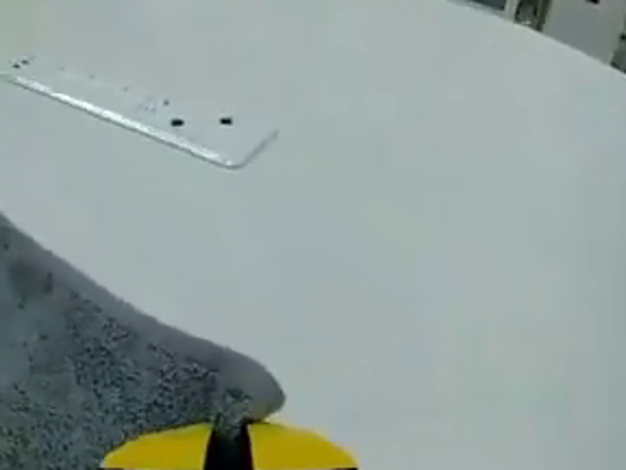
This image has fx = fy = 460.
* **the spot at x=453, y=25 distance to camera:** 58 centimeters.
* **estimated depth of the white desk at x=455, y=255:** 25 centimeters.
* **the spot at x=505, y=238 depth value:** 27 centimeters.
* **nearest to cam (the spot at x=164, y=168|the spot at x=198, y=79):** The spot at x=164, y=168.
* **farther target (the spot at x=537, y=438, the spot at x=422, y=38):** The spot at x=422, y=38.
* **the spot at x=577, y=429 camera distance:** 18 centimeters.
